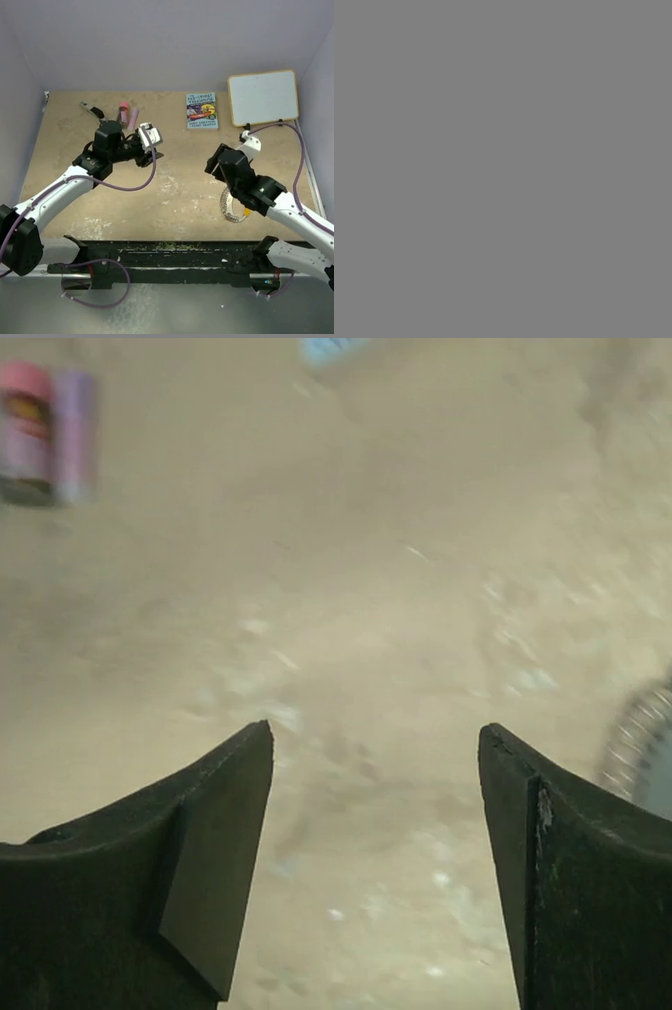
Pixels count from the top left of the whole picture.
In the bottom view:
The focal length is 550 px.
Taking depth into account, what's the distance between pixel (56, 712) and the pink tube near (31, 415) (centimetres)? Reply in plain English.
The distance of pixel (56, 712) from the pink tube near (31, 415) is about 26.0 cm.

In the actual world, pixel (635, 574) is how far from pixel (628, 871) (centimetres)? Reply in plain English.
From pixel (635, 574) to pixel (628, 871) it is 26.9 cm.

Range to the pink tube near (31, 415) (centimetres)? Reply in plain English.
The photo places the pink tube near (31, 415) at a depth of 49.9 cm.

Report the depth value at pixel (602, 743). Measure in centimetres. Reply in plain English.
The depth of pixel (602, 743) is 28.4 cm.

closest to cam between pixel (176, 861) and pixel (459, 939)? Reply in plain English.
Of pixel (176, 861) and pixel (459, 939), the shallower in depth is pixel (176, 861).

